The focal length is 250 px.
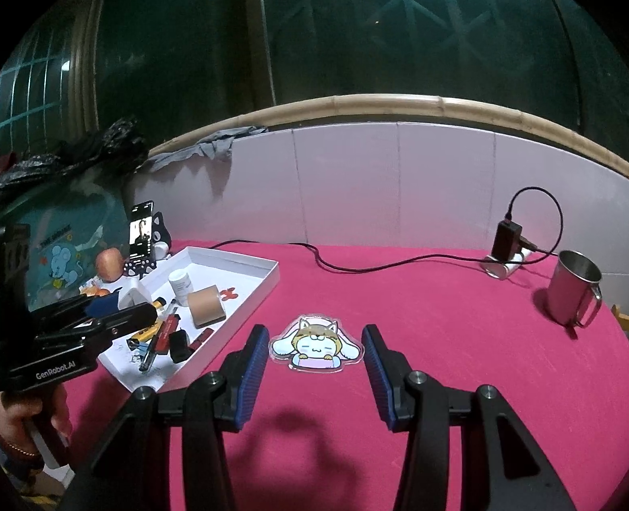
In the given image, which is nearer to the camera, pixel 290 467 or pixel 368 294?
pixel 290 467

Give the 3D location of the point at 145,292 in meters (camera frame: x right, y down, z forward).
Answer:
(-0.142, 0.030, 0.171)

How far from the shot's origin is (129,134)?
0.47m

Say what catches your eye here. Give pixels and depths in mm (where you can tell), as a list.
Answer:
- flat cartoon cat-and-dog sticker charm [316, 350]
- tray [253, 293]: 346 mm
- steel mug [575, 293]

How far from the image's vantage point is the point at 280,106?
44.2 cm

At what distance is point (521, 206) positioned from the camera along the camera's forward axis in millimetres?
368

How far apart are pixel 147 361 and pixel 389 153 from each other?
1.691ft

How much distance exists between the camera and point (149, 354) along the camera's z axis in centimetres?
27.2

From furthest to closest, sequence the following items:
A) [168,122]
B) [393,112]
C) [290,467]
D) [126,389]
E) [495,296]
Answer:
[168,122]
[393,112]
[495,296]
[126,389]
[290,467]

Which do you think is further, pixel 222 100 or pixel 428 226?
pixel 222 100

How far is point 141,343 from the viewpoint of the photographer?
0.29 meters

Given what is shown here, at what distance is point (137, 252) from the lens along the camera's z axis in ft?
1.56

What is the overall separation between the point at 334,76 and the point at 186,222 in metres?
0.54

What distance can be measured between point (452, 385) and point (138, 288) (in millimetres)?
317

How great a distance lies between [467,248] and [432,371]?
0.32m

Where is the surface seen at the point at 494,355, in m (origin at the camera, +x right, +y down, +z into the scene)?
(0.222, 0.120, 0.226)

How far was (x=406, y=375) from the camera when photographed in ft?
0.25

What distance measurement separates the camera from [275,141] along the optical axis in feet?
1.47
